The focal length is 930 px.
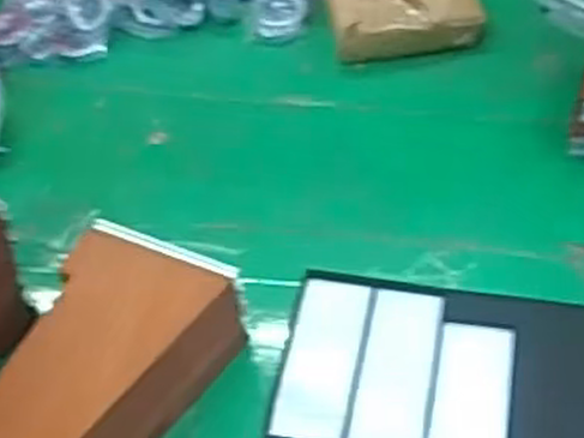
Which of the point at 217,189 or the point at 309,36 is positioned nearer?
the point at 217,189

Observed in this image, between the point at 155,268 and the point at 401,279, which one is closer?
the point at 155,268

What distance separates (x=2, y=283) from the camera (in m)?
0.473

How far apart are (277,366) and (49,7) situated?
31.8 centimetres

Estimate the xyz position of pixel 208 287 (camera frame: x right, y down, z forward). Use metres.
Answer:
(-0.039, 0.031, 0.445)

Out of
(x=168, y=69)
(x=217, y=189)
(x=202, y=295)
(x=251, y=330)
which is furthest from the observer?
(x=168, y=69)

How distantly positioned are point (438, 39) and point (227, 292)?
24.4 cm

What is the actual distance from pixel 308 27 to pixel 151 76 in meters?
0.111

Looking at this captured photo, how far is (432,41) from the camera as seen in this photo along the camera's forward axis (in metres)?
0.591

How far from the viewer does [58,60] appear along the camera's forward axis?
0.629 metres

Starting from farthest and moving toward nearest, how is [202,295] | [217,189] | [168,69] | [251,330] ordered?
[168,69], [217,189], [251,330], [202,295]

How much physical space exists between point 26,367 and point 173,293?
0.070m

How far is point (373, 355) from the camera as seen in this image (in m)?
0.477

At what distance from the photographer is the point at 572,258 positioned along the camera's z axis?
1.646 feet

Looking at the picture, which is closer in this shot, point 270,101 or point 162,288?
point 162,288

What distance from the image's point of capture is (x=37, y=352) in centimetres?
43.1

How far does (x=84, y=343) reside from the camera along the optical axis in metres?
0.430

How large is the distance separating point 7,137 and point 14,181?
32 millimetres

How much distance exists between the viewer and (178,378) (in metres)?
0.446

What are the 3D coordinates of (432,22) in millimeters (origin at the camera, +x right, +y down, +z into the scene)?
(90, -126, 586)

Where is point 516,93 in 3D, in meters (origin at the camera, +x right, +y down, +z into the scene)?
(0.143, -0.080, 0.583)

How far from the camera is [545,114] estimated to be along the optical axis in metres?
0.568

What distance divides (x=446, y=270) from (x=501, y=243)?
1.43 inches
